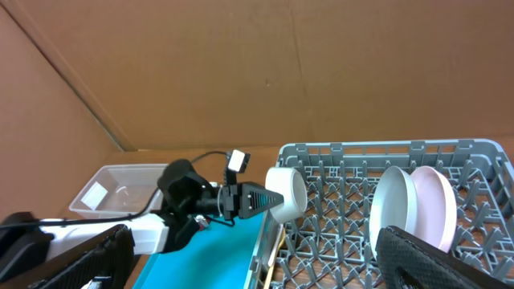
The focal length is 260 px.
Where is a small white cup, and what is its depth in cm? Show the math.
Location: (284, 181)
Opposite edges: (281, 168), (292, 219)
Apparent span = sqrt((292 - 281)^2 + (219 - 168)^2) = 52 px
Physical span ≈ 10.1 cm
Distance = focal length * physical span / apparent span = 260 * 10.1 / 52 = 50.5 cm
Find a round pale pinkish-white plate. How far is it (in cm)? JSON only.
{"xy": [436, 221], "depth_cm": 42.0}
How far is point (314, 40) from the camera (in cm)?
62.5
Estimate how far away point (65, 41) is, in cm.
83.2
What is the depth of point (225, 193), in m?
0.471
